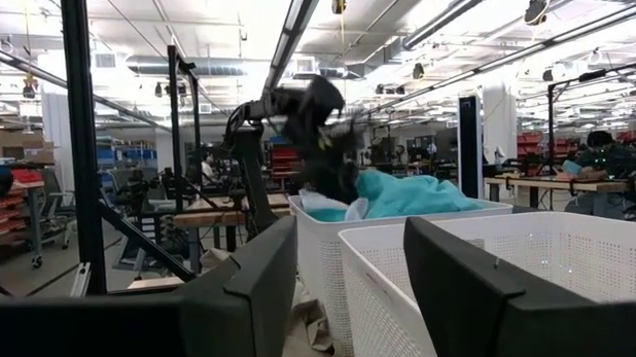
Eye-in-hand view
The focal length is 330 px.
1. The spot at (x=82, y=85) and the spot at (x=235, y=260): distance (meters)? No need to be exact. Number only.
0.80
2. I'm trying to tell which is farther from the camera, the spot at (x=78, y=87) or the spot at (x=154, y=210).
spot at (x=154, y=210)
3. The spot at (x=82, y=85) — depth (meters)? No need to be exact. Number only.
0.69
